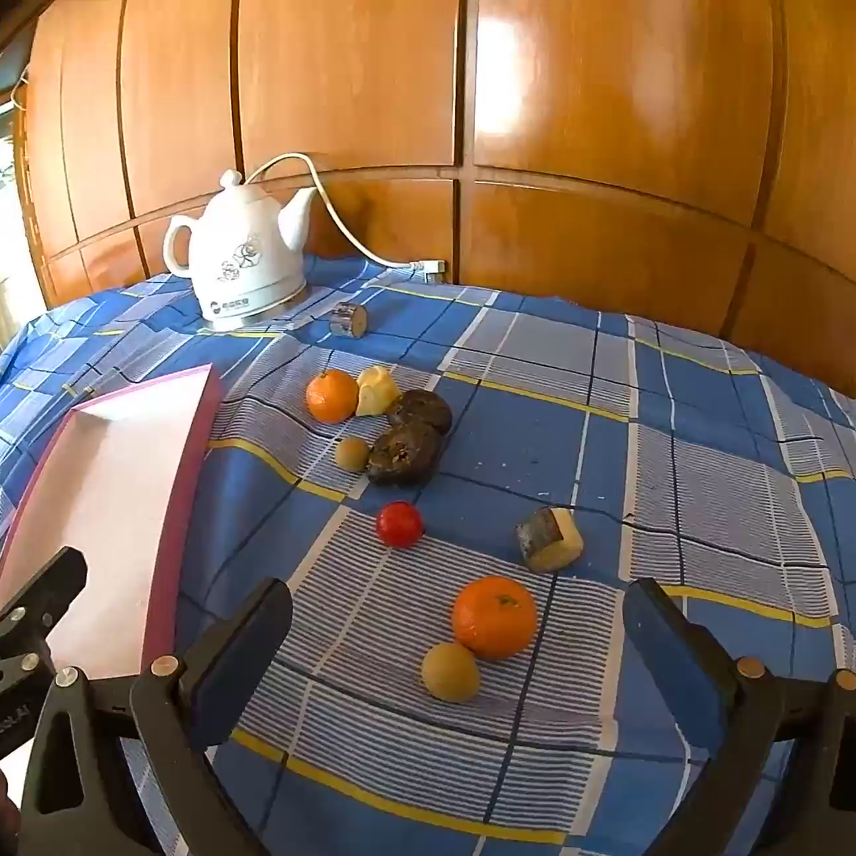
6 cm of clearance, enough for the red tomato @ (398,525)?
=> yes
closest to cam between the small tan round fruit @ (450,671) and the checked bench cloth @ (728,461)?
=> The small tan round fruit is in front.
Who's closer to the camera, the orange @ (495,617) or the dark rind @ (550,539)?
=> That would be the orange.
I'm about to grab the dark rind @ (550,539). How wide is it (centimeters)?
=> 3.3 cm or so.
